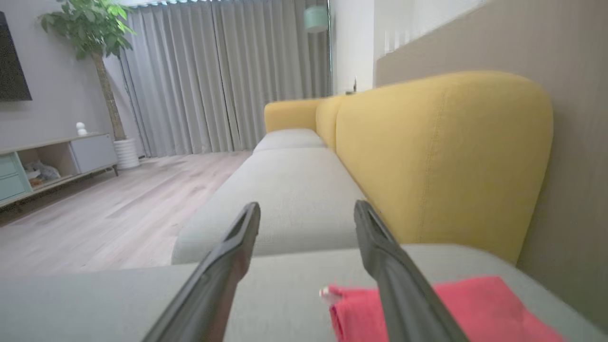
am i right that the point at (x=147, y=43) is further from camera than the yellow backrest @ (x=442, y=156) -> Yep
How far does the camera sit from the point at (x=468, y=76), in meters? Just the number. -> 0.48
distance the point at (x=334, y=90) and the yellow backrest @ (x=442, y=156)
[meters] Just the number. -> 2.86
Depth-wise, which is further back, the point at (x=424, y=92) or the point at (x=117, y=138)? -> point at (x=117, y=138)
Work out how far the point at (x=540, y=218) is from the camera's viewpoint. [meters] Just the number. -> 0.52
distance camera the point at (x=334, y=90)
[meters] Just the number. -> 3.06
What's the camera's distance to the point at (x=244, y=28), in meters? Just the number. -> 3.06
What is the distance between the point at (x=147, y=43) and the point at (x=244, y=28), measured point to point, in meters? Just the number. -> 1.32
